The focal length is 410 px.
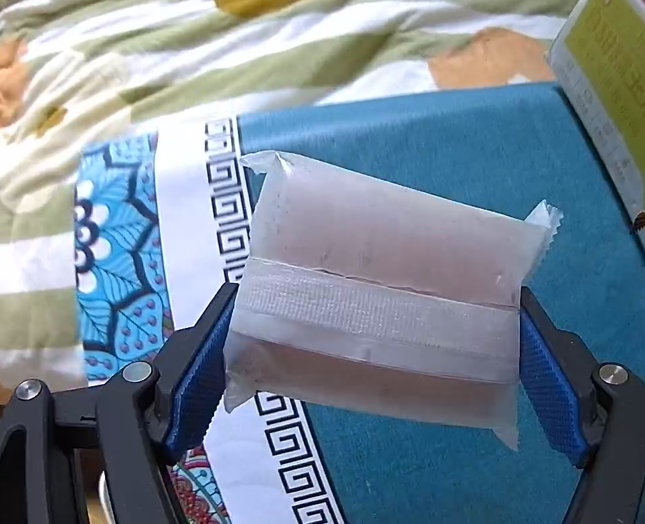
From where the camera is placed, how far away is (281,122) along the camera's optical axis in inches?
12.08

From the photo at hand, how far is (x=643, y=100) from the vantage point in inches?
8.86

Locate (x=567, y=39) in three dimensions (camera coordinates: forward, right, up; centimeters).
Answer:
(28.5, 22.2, 19.6)

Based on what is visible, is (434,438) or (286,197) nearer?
(286,197)

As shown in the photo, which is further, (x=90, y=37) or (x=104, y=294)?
(x=90, y=37)

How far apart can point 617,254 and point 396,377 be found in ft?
0.90

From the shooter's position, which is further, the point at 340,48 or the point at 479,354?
the point at 340,48

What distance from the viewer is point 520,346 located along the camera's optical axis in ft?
0.35

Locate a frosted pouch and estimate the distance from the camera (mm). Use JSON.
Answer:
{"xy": [384, 302], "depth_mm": 112}

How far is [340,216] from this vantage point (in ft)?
0.39

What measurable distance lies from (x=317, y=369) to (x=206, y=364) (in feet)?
0.10

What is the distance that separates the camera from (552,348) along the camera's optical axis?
0.277ft

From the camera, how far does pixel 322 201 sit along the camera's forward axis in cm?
11.9

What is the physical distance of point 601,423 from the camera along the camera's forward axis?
6.3 cm

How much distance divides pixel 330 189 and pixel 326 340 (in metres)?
0.04

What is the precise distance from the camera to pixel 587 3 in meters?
0.24

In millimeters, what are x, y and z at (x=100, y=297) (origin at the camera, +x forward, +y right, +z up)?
(247, -149, -29)

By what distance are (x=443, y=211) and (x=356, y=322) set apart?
4.2 centimetres
